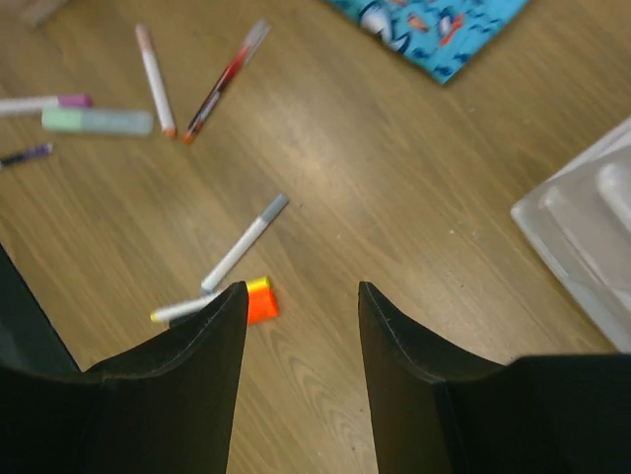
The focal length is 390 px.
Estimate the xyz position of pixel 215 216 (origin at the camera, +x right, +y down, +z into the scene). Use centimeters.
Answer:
(-10.2, -2.2, 38.4)

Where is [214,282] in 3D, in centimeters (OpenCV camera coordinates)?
(-10.0, 4.2, 37.2)

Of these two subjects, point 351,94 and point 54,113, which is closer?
point 351,94

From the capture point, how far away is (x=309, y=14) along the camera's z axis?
38.2 centimetres

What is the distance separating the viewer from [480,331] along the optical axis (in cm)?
34.2

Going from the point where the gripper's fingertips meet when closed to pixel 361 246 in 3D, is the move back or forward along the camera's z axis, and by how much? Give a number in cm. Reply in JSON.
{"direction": "forward", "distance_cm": 21.3}

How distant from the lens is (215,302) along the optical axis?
12.2cm

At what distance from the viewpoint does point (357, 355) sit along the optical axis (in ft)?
1.17

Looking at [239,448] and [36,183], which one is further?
[36,183]

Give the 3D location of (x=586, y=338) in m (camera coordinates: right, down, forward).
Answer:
(0.231, 0.085, 0.330)

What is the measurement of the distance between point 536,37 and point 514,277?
22.1 centimetres

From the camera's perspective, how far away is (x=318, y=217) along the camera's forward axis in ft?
1.21

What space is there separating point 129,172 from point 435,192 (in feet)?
1.01

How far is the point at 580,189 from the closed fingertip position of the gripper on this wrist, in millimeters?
208

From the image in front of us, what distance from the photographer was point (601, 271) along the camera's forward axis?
10.44 inches

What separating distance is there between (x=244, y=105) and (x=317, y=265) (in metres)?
0.18

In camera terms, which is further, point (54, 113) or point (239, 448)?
point (54, 113)

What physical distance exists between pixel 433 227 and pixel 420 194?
0.03 m

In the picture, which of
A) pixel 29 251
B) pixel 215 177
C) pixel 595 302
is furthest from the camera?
pixel 29 251

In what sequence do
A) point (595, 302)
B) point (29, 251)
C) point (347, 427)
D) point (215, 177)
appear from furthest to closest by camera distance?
point (29, 251) → point (215, 177) → point (347, 427) → point (595, 302)

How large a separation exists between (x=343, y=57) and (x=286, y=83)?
0.06 metres

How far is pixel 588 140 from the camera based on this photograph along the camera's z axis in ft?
1.11

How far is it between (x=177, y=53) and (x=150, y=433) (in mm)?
421

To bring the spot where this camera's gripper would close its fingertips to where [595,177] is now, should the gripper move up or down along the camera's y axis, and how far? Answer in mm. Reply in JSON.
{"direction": "up", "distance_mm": 55}

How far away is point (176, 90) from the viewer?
39.8cm

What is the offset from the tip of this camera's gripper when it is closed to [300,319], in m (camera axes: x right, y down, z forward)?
(-0.011, 0.056, 0.216)

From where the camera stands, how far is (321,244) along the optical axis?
36.7 centimetres
